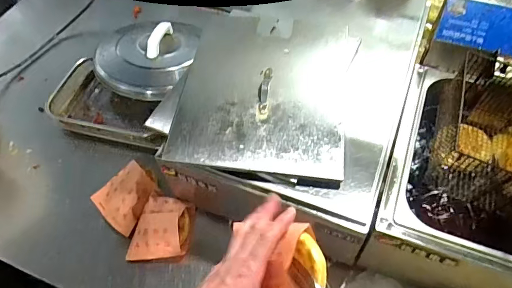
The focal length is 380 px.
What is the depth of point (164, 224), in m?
0.66
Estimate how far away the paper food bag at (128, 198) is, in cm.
73.3
